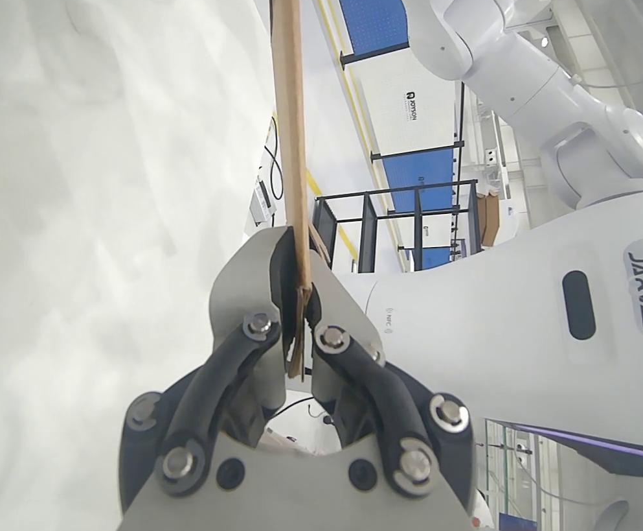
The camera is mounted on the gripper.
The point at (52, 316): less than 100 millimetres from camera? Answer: nope
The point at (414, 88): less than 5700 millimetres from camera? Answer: yep
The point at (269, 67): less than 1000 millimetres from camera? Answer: yep
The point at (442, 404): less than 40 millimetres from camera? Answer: nope
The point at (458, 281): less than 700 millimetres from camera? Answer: yep
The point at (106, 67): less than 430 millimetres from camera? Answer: yep
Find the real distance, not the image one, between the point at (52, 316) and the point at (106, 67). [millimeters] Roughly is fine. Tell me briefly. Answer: They're about 216 millimetres apart.
